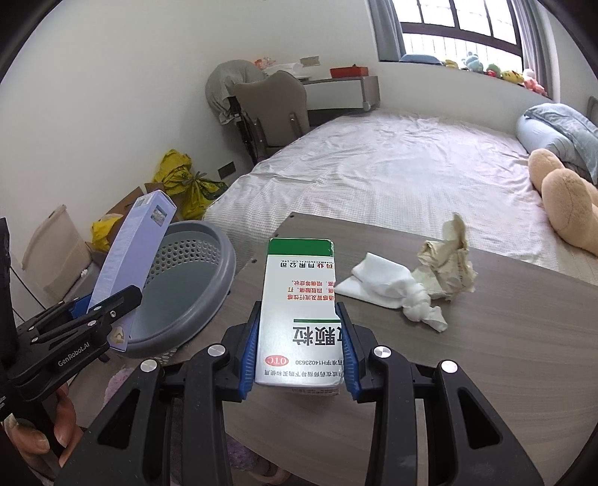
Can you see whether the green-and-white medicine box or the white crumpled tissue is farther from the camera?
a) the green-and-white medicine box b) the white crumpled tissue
b
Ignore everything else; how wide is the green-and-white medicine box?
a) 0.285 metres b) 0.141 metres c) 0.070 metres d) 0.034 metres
d
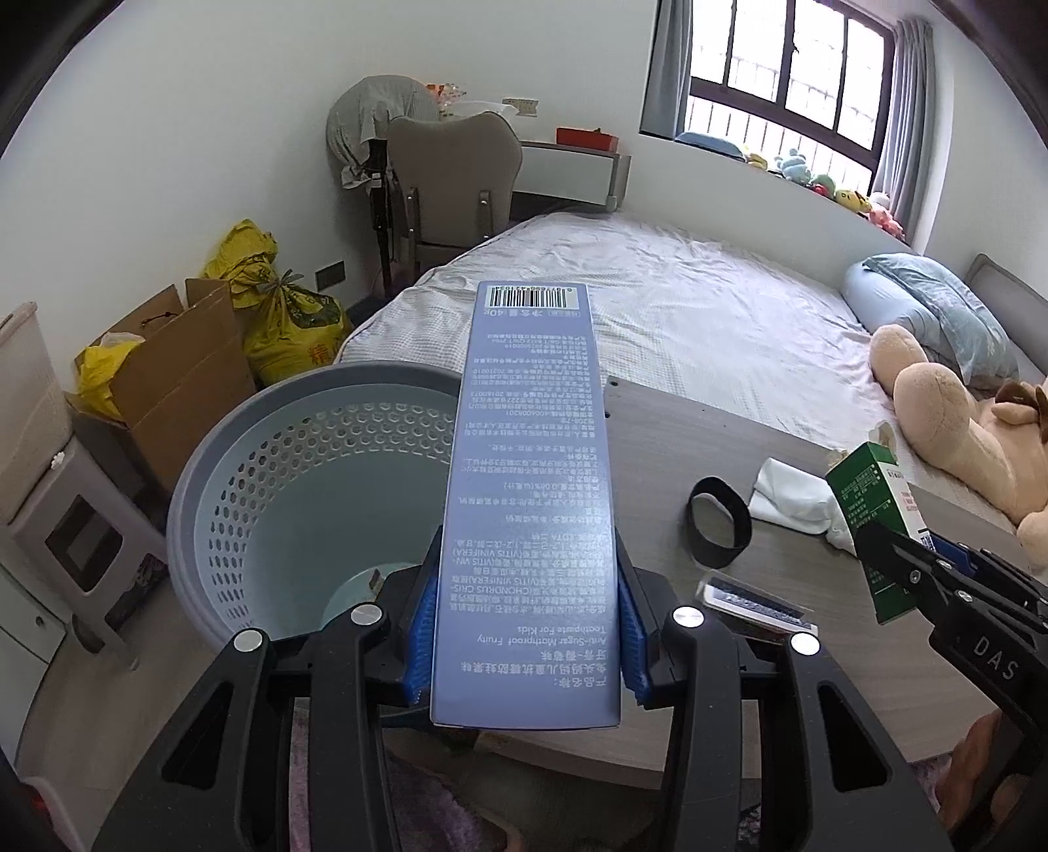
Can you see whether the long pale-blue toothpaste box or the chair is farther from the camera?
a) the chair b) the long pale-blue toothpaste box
a
